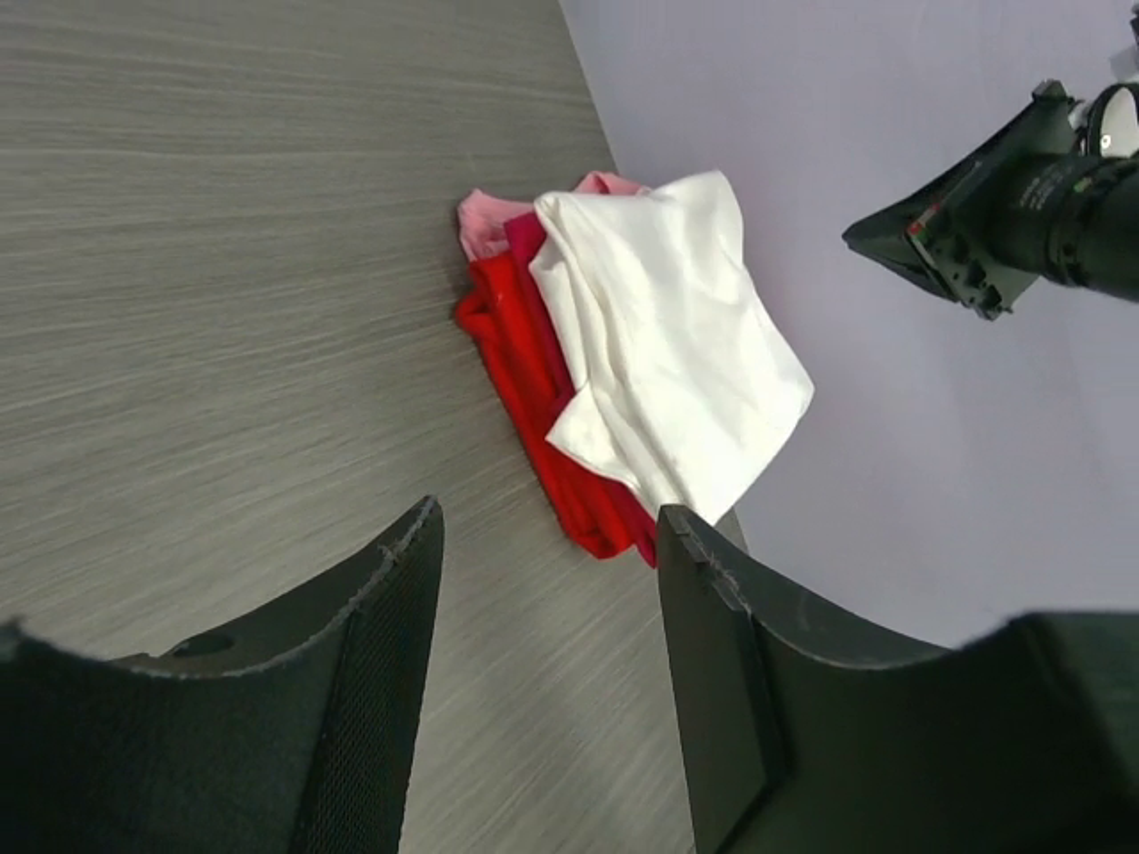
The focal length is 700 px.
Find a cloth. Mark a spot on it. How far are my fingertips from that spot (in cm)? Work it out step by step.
Where the fingertips would meet: pixel (555, 516), depth ≈ 14.9 cm
Cloth: pixel (492, 312), depth ≈ 41.2 cm
Ahead = object depth − fingertip depth = 41.2 − 14.9 = 26.3 cm
Right of the fingertips ≈ -4.3 cm
Down from the fingertips ≈ -8.8 cm
Straight-line distance = √(ahead² + right² + down²) = √(26.3² + (-4.3)² + (-8.8)²) = 28.1 cm
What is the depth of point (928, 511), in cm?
57.2
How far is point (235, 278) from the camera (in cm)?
32.9
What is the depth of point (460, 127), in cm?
46.4
